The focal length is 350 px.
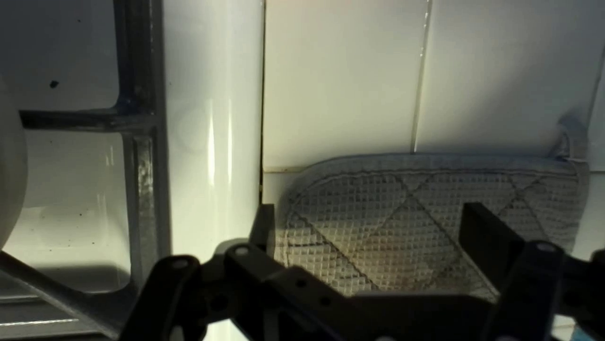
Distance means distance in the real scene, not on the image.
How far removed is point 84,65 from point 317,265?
0.159 metres

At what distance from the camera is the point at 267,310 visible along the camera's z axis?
96 millimetres

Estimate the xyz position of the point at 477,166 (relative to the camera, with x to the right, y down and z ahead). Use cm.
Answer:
(9.4, -0.4, 18.9)

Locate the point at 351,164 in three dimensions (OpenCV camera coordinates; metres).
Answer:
(0.024, -0.005, 0.180)

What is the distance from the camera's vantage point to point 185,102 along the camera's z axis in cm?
16.5

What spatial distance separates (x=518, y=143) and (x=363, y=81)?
0.100 meters

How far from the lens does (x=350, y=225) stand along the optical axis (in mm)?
183

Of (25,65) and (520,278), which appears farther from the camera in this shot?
(25,65)

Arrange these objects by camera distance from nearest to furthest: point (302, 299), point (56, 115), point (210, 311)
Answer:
point (302, 299) < point (210, 311) < point (56, 115)

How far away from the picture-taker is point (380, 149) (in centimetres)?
18.5

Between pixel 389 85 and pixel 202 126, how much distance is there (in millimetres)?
96

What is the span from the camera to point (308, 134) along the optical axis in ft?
0.577

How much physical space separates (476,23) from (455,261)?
0.420 ft

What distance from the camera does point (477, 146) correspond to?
0.194 meters

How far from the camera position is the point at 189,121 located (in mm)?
167

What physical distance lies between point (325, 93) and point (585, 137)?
15.9cm

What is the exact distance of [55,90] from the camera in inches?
7.03

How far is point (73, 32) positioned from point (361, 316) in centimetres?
19.0

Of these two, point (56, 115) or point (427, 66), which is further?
point (427, 66)

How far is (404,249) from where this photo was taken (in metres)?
0.190

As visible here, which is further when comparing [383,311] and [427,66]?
[427,66]

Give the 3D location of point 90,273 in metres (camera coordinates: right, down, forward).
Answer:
(-0.127, 0.059, 0.206)

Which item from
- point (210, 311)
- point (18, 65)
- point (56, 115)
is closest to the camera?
point (210, 311)
